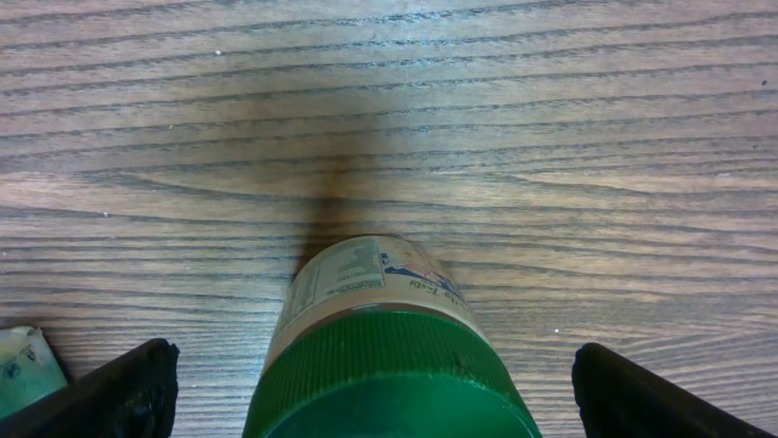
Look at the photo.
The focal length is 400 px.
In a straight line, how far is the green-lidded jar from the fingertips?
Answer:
The green-lidded jar is 0.8 in away.
